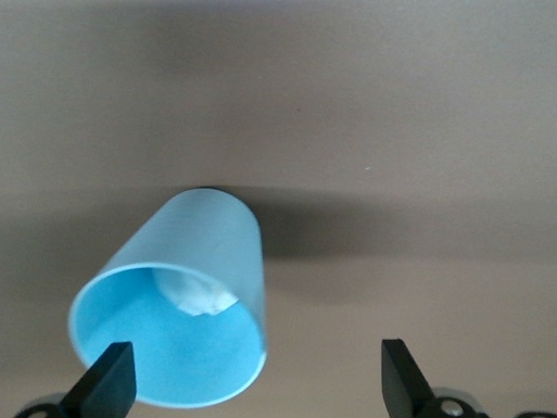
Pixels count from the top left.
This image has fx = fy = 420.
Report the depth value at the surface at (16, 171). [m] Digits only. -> 0.232
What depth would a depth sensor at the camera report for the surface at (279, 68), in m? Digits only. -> 0.197
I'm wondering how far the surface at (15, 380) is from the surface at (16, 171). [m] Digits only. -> 0.178
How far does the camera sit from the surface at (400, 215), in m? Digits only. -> 0.230
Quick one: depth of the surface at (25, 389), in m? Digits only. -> 0.321
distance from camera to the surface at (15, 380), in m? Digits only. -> 0.317
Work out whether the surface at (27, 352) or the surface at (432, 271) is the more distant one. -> surface at (27, 352)
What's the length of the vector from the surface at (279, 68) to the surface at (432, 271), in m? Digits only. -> 0.146
